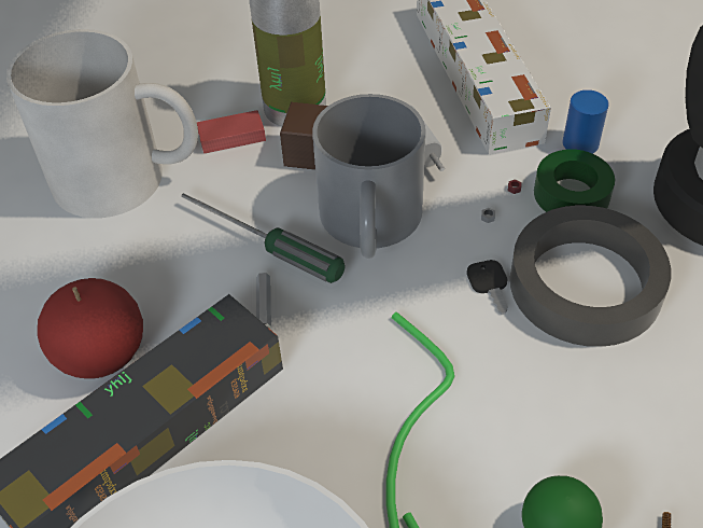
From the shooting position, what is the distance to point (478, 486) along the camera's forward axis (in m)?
0.519

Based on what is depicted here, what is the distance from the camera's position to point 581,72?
760 millimetres

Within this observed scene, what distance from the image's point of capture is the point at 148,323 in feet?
1.979

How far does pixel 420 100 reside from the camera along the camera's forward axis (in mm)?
742

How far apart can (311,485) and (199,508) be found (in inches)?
2.58

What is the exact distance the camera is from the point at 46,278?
24.85 inches

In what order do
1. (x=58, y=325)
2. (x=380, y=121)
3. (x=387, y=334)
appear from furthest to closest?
(x=380, y=121) → (x=387, y=334) → (x=58, y=325)

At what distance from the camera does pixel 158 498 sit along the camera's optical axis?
1.539 feet

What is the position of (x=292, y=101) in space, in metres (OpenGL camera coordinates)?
(-0.046, 0.125, -0.705)

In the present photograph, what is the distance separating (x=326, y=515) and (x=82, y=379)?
202 millimetres

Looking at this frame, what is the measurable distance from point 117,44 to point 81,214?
12.5 centimetres

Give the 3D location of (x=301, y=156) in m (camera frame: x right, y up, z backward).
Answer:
(-0.037, 0.081, -0.684)

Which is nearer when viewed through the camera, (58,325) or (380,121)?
(58,325)

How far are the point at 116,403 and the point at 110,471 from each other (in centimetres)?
4.0

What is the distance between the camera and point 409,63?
0.775 m

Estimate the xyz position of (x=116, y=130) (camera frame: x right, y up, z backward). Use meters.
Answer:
(-0.158, 0.090, -0.619)

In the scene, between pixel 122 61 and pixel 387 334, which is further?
pixel 122 61

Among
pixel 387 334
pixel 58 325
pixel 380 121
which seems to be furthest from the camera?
pixel 380 121

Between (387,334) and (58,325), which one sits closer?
(58,325)

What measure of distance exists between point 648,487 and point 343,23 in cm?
49.0

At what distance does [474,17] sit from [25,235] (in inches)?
15.49

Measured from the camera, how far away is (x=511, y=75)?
0.700 metres

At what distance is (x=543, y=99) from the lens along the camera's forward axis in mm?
681
